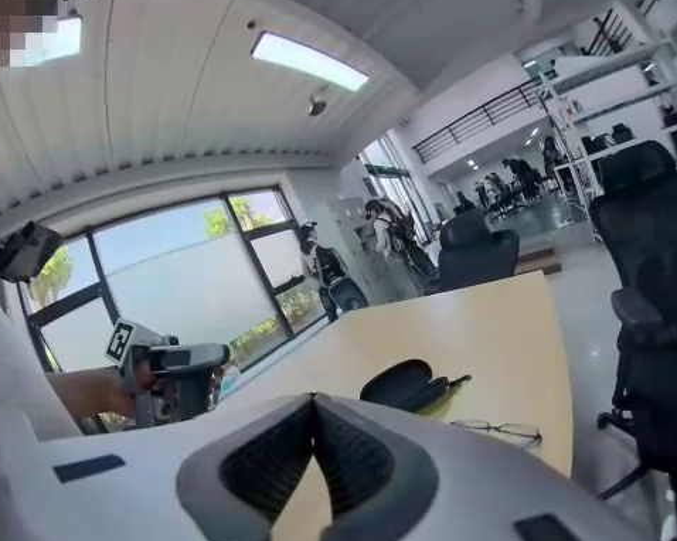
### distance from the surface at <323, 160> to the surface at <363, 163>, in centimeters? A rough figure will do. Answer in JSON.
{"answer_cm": 142}

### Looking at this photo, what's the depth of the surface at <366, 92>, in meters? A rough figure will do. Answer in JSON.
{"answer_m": 2.33}

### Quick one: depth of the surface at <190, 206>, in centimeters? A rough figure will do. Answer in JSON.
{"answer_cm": 215}

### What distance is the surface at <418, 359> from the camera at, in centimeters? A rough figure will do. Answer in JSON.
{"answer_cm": 51}

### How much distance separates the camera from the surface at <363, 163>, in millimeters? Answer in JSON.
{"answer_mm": 4486}

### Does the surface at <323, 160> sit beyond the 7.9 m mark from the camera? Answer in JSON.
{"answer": false}

